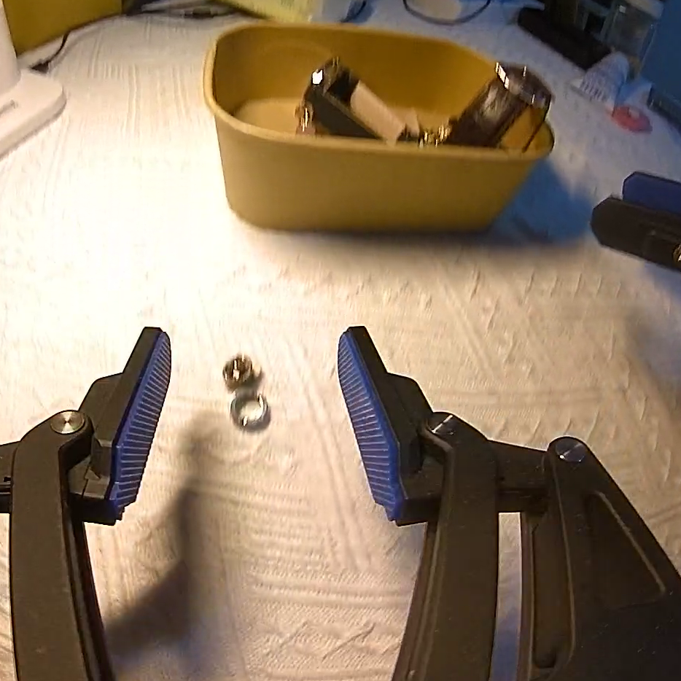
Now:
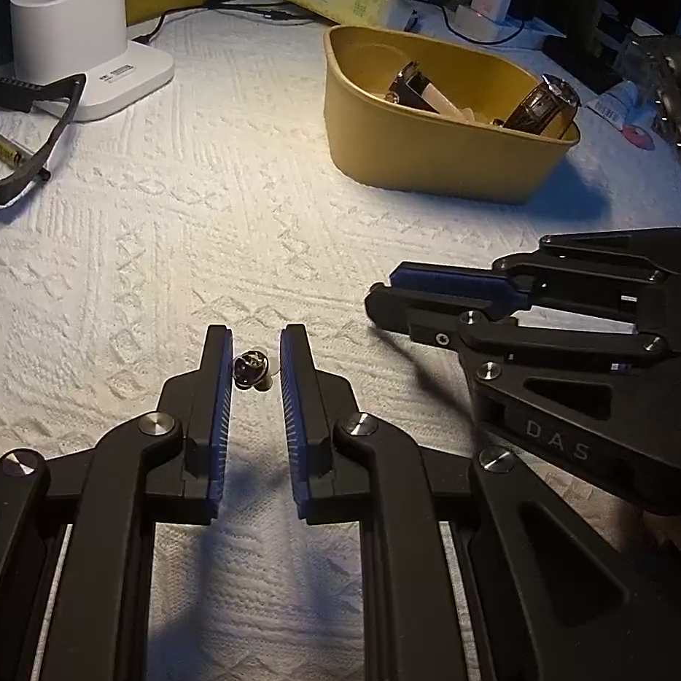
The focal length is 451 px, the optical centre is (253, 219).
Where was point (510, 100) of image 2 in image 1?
[462, 97]
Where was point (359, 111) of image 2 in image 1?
[238, 148]
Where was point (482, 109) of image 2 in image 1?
[431, 106]
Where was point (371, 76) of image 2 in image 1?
[289, 82]
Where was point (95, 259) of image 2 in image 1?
out of view
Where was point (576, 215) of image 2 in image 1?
[555, 235]
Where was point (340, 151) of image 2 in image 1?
[229, 191]
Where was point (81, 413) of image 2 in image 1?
out of view
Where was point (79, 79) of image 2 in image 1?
out of view
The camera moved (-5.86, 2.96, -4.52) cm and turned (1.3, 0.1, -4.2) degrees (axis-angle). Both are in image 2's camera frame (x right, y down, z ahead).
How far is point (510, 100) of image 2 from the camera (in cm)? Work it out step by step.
Match in image 1: (462, 97)
Lens distortion: too large to triangulate
Estimated depth ~ 29.1 cm
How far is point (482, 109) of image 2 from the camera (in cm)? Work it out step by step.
Match in image 1: (431, 106)
Lens distortion: too large to triangulate
Estimated depth ~ 31.0 cm
